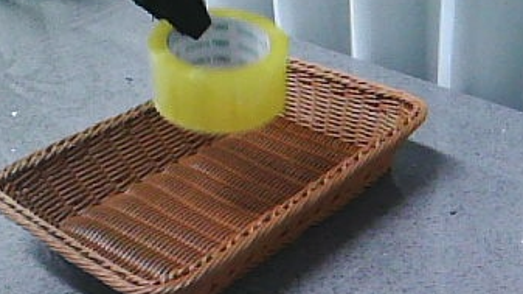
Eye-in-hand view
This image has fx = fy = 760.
**width of the translucent yellow packing-tape roll near x=219, y=83? Use a full sentence.**
For the translucent yellow packing-tape roll near x=219, y=83, the width is 4.1 inches.

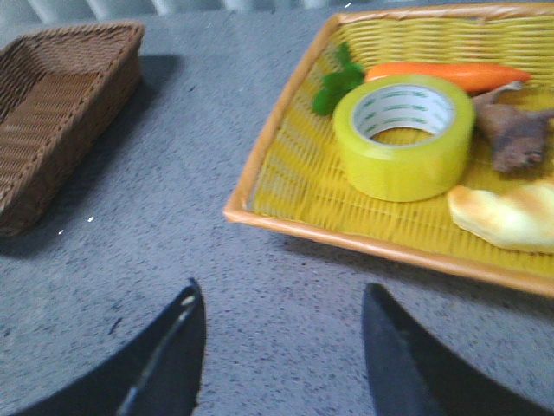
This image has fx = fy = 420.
**width of the tape near x=421, y=169? Use a full sentence.**
For the tape near x=421, y=169, the width is 4.0 inches.

